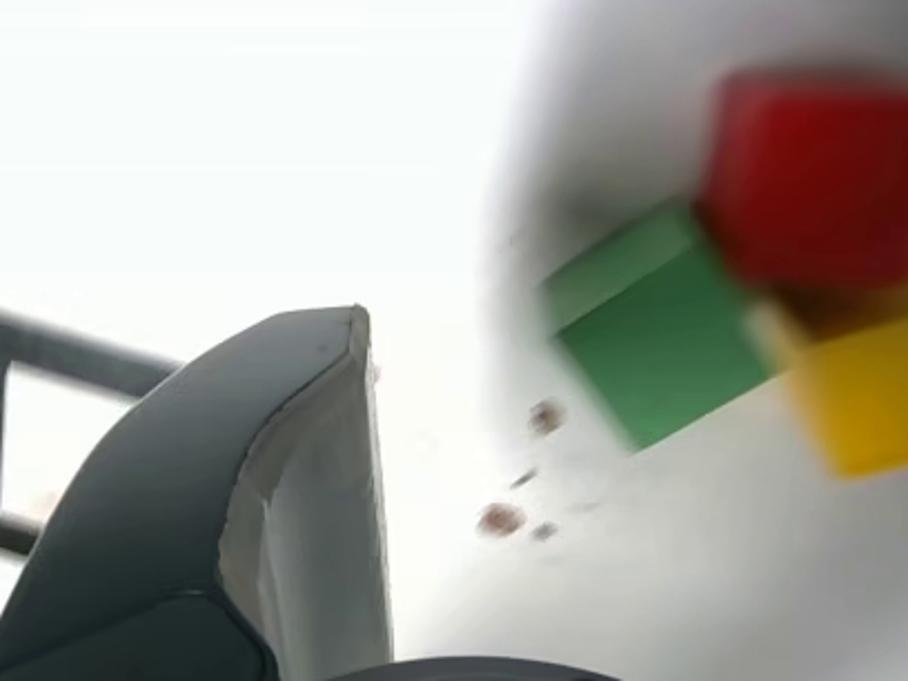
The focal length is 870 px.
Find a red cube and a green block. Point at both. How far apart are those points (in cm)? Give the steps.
Red cube: pixel (824, 172), depth ≈ 18.9 cm
Green block: pixel (646, 308), depth ≈ 20.3 cm
Difference across the image ≈ 4.5 cm
Depth difference = 20.3 − 18.9 = 1.4 cm
Straight-line distance = √(difference across the image² + depth difference²) = √(4.5² + 1.4²) = 4.7 cm
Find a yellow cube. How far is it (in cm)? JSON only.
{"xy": [893, 368], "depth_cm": 20.6}
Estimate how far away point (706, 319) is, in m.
0.20
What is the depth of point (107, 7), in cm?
22.3
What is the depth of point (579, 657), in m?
0.30
